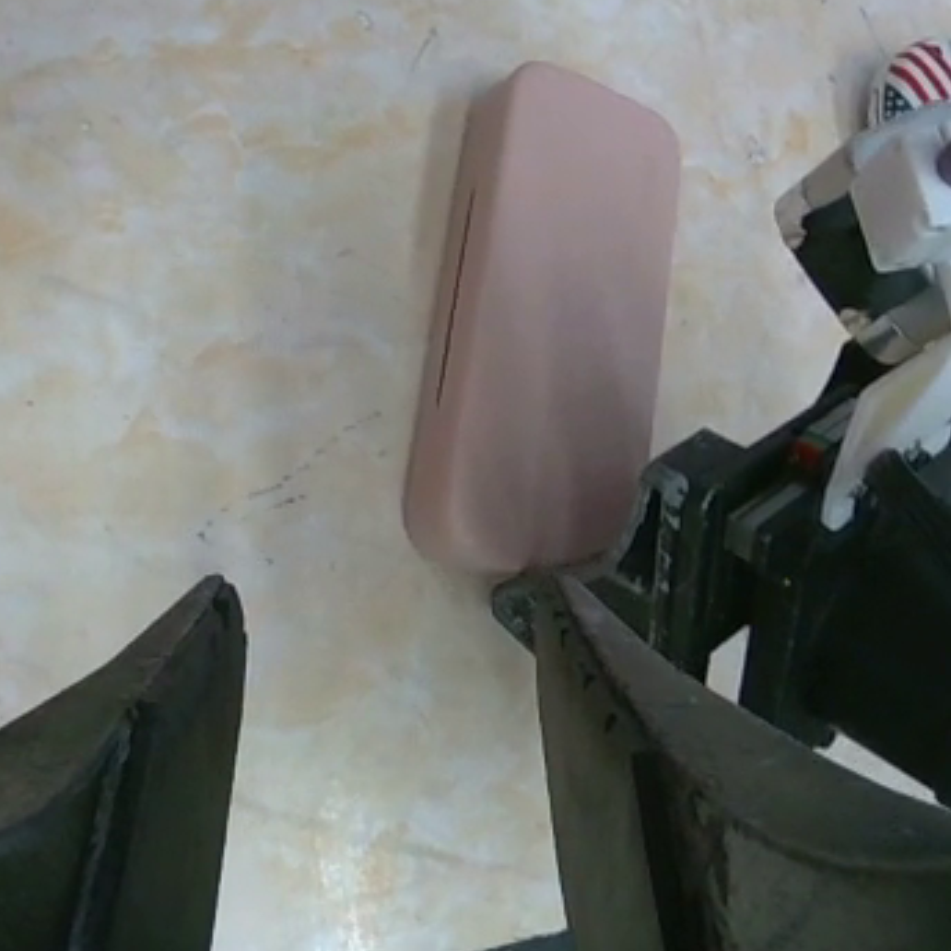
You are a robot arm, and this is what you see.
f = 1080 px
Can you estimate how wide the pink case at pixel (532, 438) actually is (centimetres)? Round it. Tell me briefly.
Close to 7 centimetres.
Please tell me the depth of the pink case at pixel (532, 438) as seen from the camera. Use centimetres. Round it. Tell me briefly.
32 centimetres or so.
